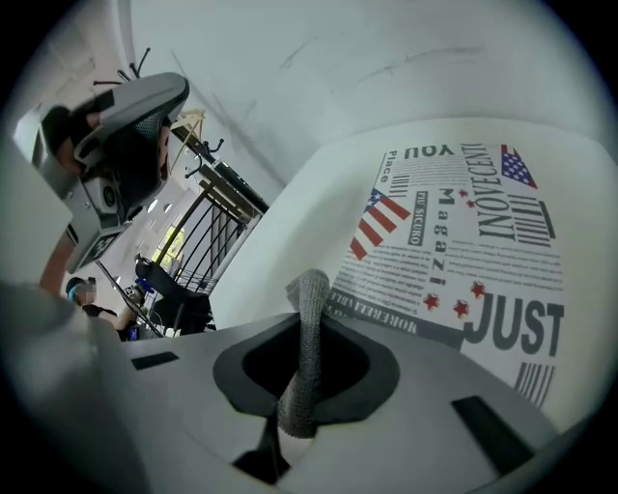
the spot at <276, 265> → the grey cloth at <307, 332> length - 153 mm
the grey cloth at <307, 332> distance from lens - 90 mm
Euclidean the spot at <213, 229>–the spot at <308, 366> - 3436 mm
the spot at <306, 211> vs the spot at <213, 229> nearer - the spot at <306, 211>
the spot at <205, 212> distance to camera - 2464 mm
extra depth of the spot at <197, 283> over the spot at <276, 265> - 2164 mm
farthest of the spot at <333, 150> and the spot at <308, 366> - the spot at <333, 150>
direct distance the spot at <306, 211>–the spot at <333, 150> - 248 mm
